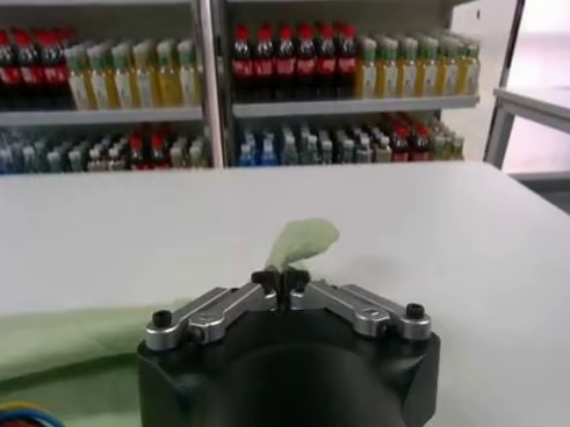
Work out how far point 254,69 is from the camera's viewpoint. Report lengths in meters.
1.30 meters
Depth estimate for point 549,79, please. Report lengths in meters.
2.00 meters
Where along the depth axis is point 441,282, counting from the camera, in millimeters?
353 millimeters
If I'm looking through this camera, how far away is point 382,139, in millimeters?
1430 millimeters
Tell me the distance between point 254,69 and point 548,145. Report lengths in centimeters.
183 centimeters
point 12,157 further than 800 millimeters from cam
yes
